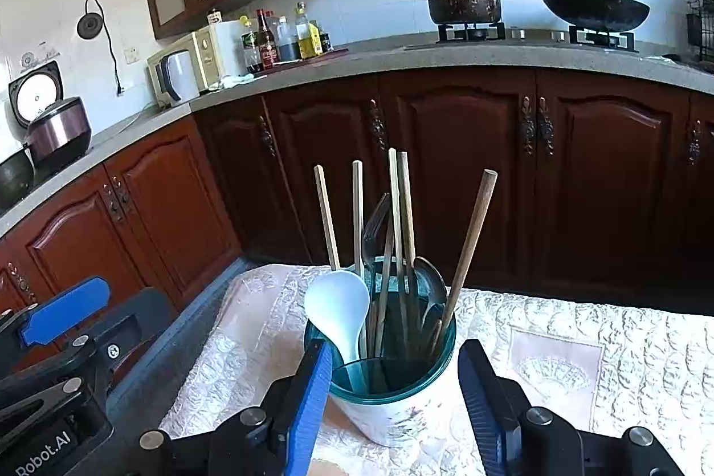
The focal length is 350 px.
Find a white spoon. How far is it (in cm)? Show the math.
Location: (339, 309)
Opposite edges: (304, 308), (364, 320)
Span in pixels = √((364 - 304)² + (320 - 308)²) = 61 px
Real span ≈ 5.2 cm
Distance from the camera = focal length · real span / span in pixels = 350 · 5.2 / 61 = 29.8 cm
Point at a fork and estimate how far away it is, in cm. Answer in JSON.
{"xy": [373, 227], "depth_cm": 28.7}
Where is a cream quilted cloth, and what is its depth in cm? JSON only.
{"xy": [643, 403], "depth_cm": 26.6}
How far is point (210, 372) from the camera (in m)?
0.380
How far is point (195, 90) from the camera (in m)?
1.188
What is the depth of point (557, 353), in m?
0.323
